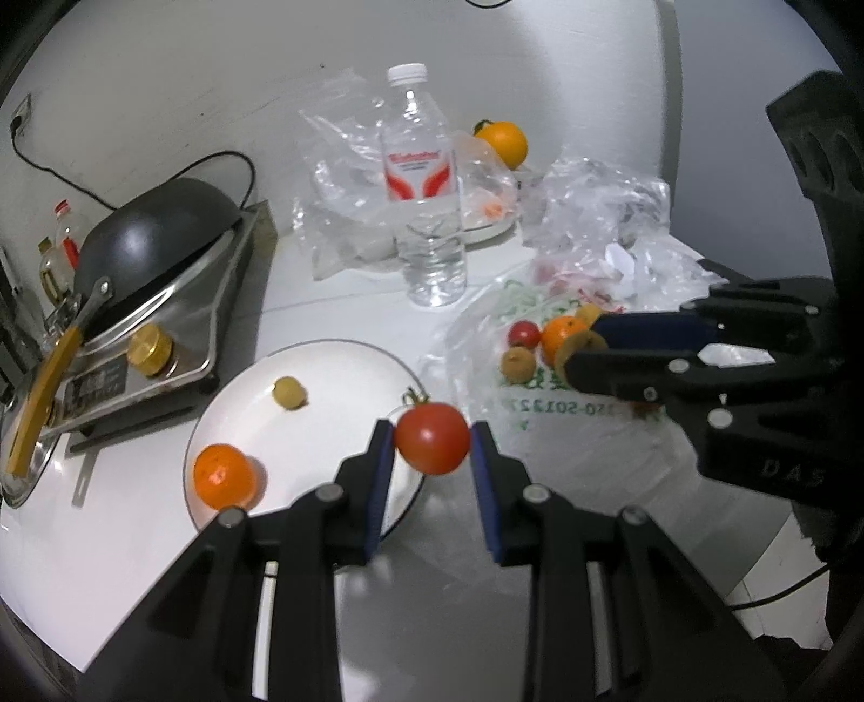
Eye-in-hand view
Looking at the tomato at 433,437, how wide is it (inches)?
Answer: Approx. 1.0 inches
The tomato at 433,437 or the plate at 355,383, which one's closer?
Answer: The tomato
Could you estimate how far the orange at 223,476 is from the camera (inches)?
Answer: Approx. 6.1 inches
